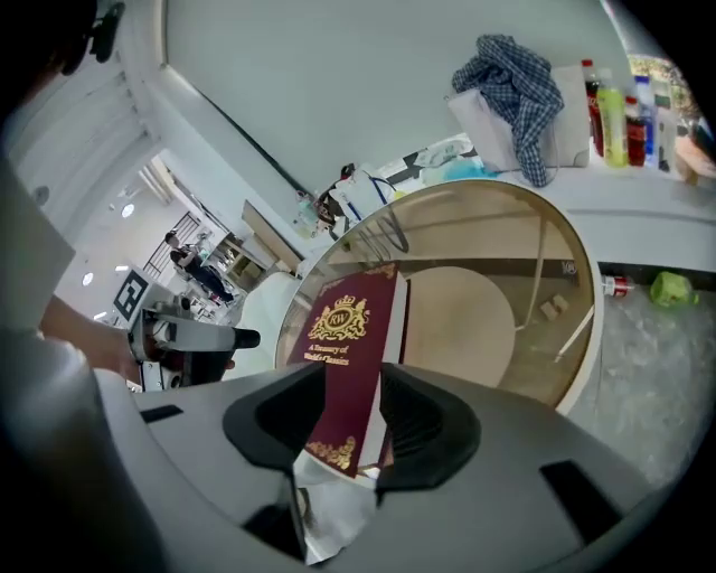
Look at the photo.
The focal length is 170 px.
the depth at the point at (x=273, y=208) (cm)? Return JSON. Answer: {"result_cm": 115.2}
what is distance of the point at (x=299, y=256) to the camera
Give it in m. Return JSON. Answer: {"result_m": 1.707}
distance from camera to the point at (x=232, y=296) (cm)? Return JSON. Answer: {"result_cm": 282.7}
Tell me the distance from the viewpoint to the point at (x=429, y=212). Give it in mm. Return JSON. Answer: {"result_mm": 517}
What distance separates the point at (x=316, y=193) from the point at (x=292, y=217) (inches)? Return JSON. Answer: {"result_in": 12.5}
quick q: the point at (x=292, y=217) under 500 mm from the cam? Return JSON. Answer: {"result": false}
